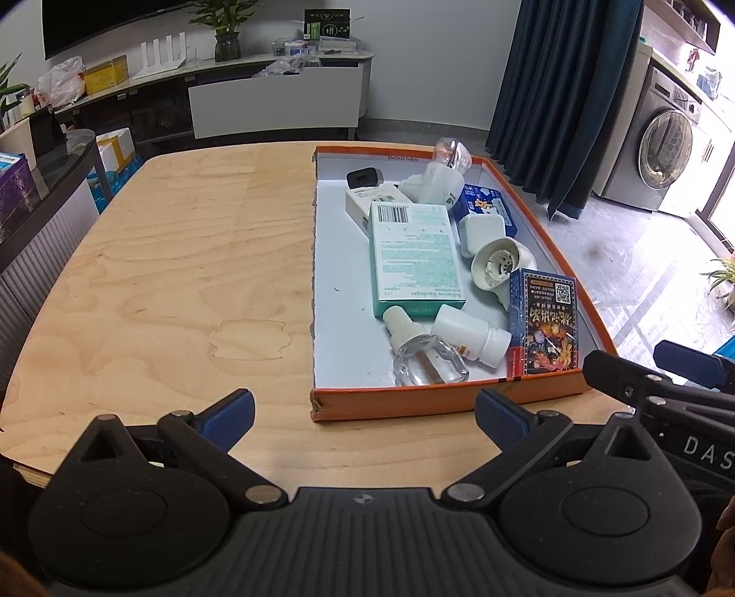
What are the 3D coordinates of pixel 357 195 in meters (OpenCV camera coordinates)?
(-0.010, -0.126, 0.354)

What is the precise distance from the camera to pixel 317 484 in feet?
0.628

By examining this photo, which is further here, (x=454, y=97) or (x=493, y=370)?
(x=454, y=97)

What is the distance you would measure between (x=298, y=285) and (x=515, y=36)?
5.414ft

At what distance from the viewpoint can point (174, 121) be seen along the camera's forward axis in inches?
42.61

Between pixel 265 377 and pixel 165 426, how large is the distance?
0.517 ft

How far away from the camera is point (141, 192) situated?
1.323ft

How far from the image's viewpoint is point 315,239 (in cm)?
34.1

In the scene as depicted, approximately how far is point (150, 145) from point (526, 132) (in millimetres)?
1634

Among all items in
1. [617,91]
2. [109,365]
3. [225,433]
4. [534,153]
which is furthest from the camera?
[534,153]

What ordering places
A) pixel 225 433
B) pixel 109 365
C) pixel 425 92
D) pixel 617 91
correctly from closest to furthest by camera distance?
1. pixel 225 433
2. pixel 109 365
3. pixel 617 91
4. pixel 425 92

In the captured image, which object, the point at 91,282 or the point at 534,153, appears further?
the point at 534,153

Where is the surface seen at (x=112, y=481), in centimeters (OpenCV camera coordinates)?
(-5.5, 3.7, 5.3)

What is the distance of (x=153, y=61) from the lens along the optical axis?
0.997m

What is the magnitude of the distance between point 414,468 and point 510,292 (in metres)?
0.152

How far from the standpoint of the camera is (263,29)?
1077 mm

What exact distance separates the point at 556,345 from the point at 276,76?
1.144m

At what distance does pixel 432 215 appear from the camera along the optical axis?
292 millimetres

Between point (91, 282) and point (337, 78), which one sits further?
point (337, 78)

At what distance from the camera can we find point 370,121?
5.137 feet

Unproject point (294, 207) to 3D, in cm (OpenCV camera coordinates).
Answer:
(-8.4, -12.3, 38.1)

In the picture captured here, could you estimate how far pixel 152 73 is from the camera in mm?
964

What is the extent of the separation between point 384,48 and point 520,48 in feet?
2.063
